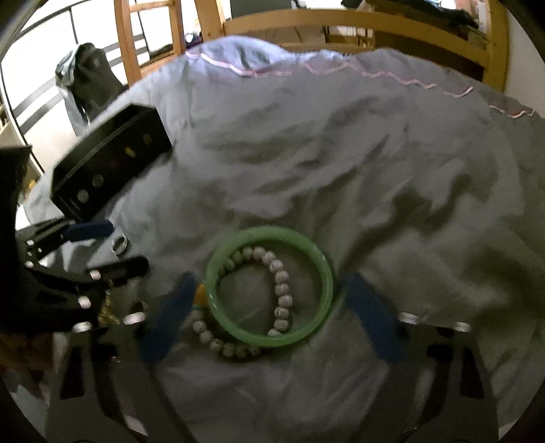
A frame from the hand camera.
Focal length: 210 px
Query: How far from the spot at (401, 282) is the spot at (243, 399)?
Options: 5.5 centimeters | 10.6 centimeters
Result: 10.6 centimeters
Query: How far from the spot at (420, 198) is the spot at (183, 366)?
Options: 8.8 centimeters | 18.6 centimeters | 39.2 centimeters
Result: 18.6 centimeters
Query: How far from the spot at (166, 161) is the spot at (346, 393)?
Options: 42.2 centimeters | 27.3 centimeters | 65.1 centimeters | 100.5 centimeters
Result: 27.3 centimeters
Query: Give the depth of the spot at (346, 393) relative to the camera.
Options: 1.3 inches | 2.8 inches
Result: 2.8 inches
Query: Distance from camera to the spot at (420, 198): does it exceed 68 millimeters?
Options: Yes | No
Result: Yes
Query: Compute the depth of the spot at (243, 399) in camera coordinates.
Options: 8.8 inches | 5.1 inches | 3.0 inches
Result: 3.0 inches
